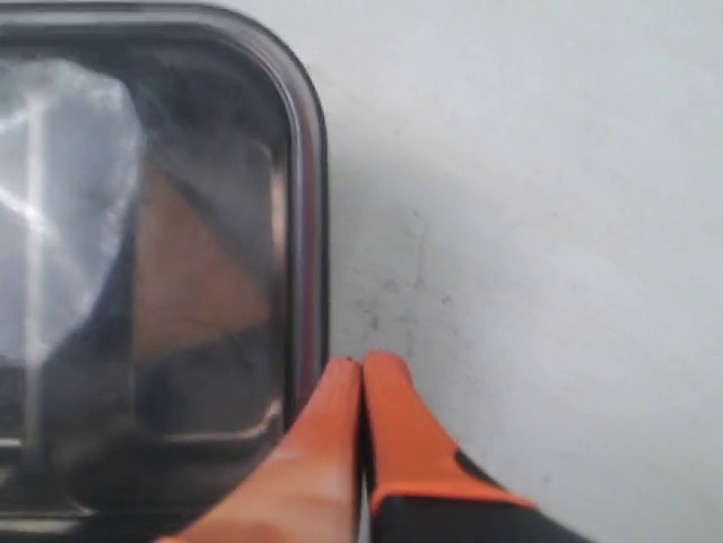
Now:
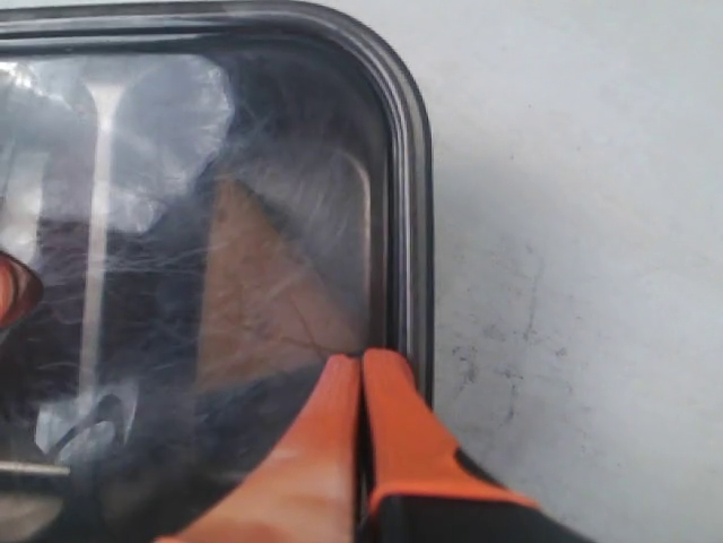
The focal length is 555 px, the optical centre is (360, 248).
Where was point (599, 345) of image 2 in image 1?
[477, 291]
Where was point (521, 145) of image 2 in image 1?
[406, 123]
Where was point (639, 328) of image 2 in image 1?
[509, 274]
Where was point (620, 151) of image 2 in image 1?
[488, 125]
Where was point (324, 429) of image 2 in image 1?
on the gripper
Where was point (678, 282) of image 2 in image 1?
[538, 233]
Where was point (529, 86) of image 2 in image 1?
[410, 72]
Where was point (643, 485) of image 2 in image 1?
[518, 405]
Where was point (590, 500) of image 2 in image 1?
[476, 422]
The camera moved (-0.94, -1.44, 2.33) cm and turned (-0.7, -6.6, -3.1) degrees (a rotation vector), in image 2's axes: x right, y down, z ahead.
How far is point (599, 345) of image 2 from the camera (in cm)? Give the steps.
In image 1: (477, 291)
Lens distortion: small
Without the rotation = (477, 291) rotated by (0.7, 6.6, 3.1) degrees = (543, 294)
Disparity in x = 543 - 599 = -56 px
Pixels from centre = 543 - 360 = 183 px
Depth = (focal length * move right - pixels from centre * move ahead) / disparity = (555 * (-0.94) - 183 * 2.33) / (-56) = (-521.7 - 426.39) / (-56) = -948.09 / (-56) = 16.9 cm
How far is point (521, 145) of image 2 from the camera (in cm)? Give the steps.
In image 1: (406, 123)
Lens distortion: small
Without the rotation = (406, 123) rotated by (0.7, 6.6, 3.1) degrees = (479, 118)
Disparity in x = 479 - 521 = -42 px
Pixels from centre = 479 - 360 = 119 px
Depth = (focal length * move right - pixels from centre * move ahead) / disparity = (555 * (-0.94) - 119 * 2.33) / (-42) = (-521.7 - 277.27) / (-42) = -798.97 / (-42) = 19.0 cm
